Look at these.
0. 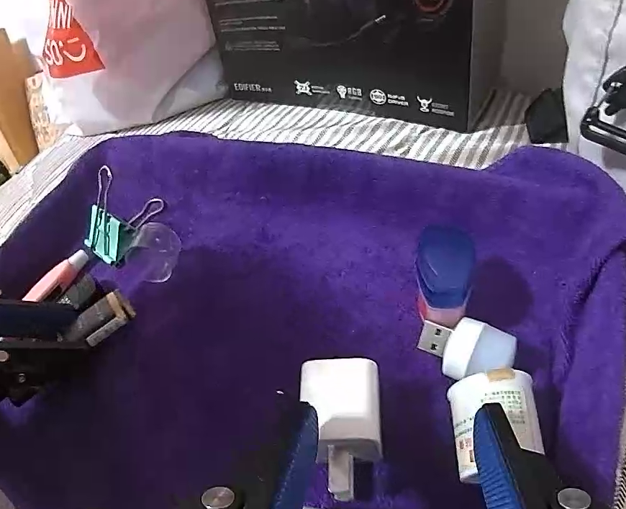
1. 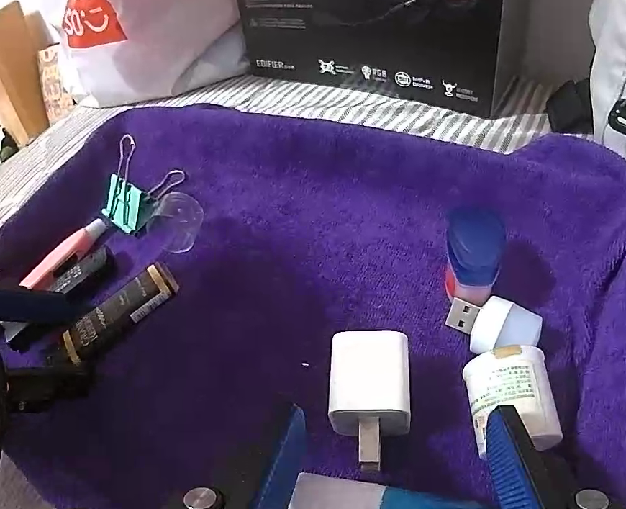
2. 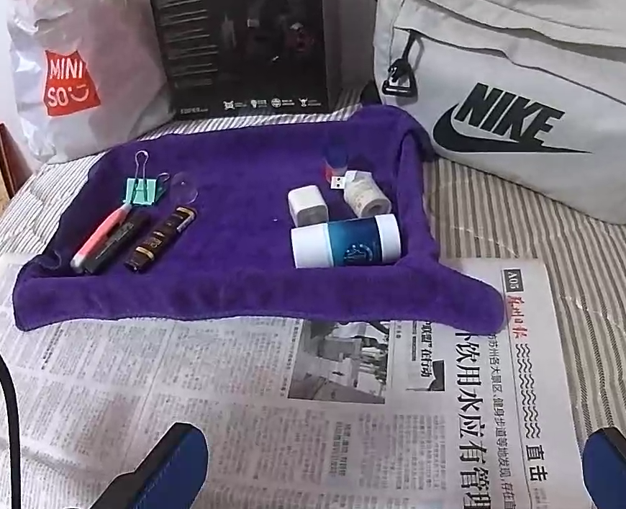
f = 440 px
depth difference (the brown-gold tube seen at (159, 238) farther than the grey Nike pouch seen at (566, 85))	0.07 m
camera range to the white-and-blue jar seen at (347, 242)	0.30 m
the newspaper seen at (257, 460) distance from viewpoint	0.24 m
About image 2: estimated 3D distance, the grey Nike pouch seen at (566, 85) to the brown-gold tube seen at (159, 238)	0.37 m
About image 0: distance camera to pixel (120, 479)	0.16 m
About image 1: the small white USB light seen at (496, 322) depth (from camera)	0.14 m
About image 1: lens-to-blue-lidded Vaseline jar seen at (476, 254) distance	0.15 m
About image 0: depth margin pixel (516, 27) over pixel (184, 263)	0.05 m
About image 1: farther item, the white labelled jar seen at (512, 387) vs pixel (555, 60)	pixel (555, 60)
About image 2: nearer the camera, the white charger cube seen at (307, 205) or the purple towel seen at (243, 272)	the purple towel
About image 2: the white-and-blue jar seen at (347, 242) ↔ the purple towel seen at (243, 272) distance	0.07 m
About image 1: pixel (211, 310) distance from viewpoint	0.20 m
